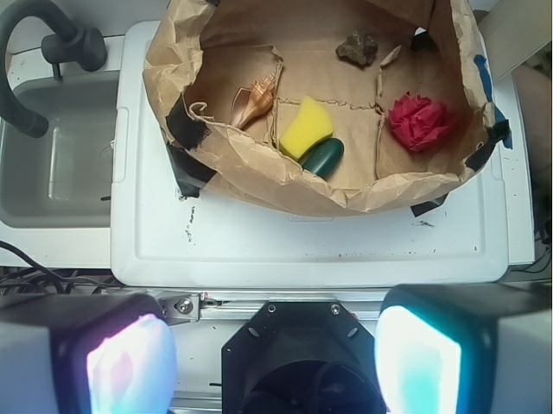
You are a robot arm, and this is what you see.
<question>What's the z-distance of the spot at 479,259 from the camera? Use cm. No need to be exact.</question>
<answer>27 centimetres from the camera.</answer>
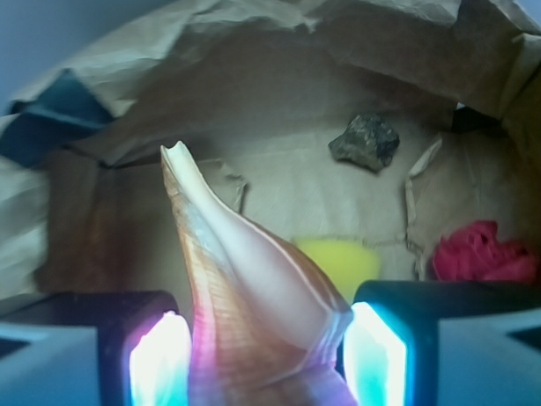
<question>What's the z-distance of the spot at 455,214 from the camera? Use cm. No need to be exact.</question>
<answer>18 centimetres from the camera.</answer>
